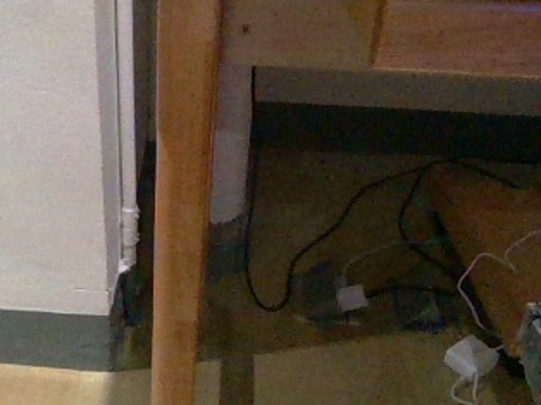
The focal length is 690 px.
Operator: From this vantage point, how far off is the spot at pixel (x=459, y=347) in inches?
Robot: 43.6
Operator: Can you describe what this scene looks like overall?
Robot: This is a dim view of the area beneath a piece of wooden furniture, with pale walls that have a dark band along the bottom. Black and white cables trail across the floor, along with small white blocks that look like plugs or adapters. A white pipe runs down the wall on the left.
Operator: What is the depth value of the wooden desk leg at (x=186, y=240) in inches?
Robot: 20.6
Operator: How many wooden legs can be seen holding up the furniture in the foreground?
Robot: There is one wooden leg in view.
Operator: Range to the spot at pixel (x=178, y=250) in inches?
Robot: 20.8
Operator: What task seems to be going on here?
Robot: No clear task is visible.
